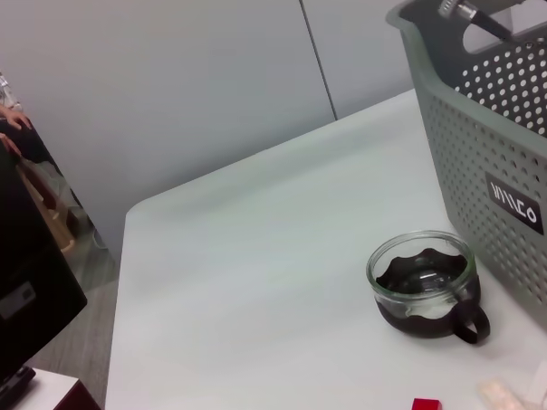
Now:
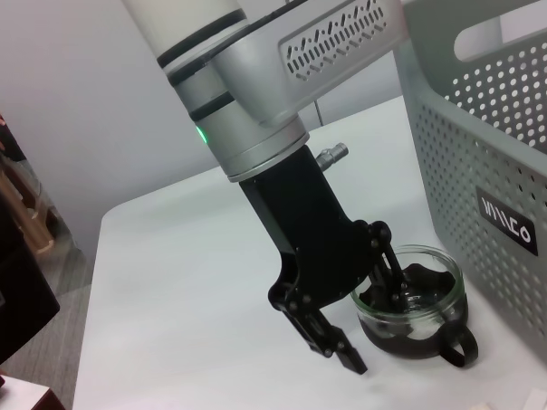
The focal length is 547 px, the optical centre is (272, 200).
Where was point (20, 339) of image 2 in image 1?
[50, 332]
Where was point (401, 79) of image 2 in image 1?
[412, 72]
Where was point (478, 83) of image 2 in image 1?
[487, 74]
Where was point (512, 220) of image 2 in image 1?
[519, 202]
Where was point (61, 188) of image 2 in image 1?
[86, 186]
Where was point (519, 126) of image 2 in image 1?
[528, 114]
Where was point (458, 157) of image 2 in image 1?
[468, 145]
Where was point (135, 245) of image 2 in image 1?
[159, 239]
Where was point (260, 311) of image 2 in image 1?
[281, 298]
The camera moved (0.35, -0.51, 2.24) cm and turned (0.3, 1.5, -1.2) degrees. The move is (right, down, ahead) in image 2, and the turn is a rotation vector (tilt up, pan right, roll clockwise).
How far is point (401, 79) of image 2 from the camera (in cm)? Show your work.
In image 1: (412, 72)
Lens distortion: small
Without the rotation = (412, 72) rotated by (-0.3, -1.5, 1.2) degrees = (399, 79)
Parallax in x = 399 - 401 = -2 px, too small to triangulate
Depth by eye ≈ 38.9 cm
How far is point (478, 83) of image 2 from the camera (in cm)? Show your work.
In image 1: (487, 74)
Lens distortion: small
Without the rotation = (487, 74) rotated by (-0.3, -1.5, 1.2) degrees = (473, 83)
Parallax in x = 473 - 478 = -5 px, too small to triangulate
Depth by eye ≈ 45.9 cm
